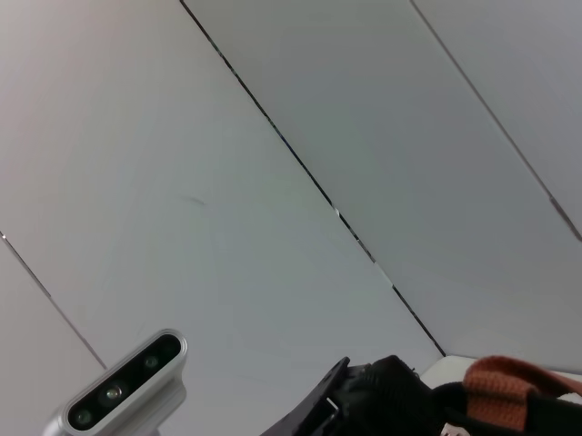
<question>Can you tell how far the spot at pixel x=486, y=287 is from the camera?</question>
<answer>0.653 meters</answer>
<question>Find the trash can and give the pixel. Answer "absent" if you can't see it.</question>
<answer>absent</answer>
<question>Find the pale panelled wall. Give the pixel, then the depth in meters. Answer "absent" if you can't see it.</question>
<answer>x=274, y=182, 0.837 meters</answer>
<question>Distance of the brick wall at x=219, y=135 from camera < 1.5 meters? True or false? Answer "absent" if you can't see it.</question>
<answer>absent</answer>
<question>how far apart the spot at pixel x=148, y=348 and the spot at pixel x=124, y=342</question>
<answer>0.454 meters</answer>
